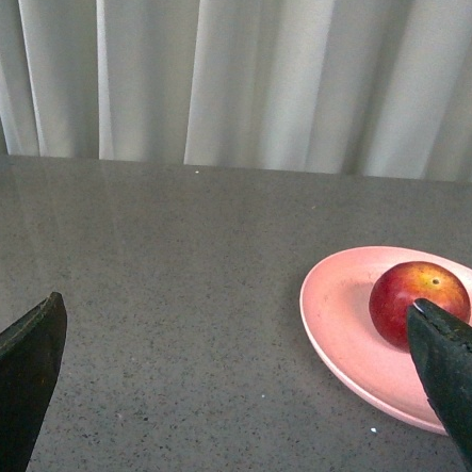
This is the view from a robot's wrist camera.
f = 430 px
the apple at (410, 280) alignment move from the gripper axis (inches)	right 7.0, down 6.1
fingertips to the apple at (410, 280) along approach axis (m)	0.212
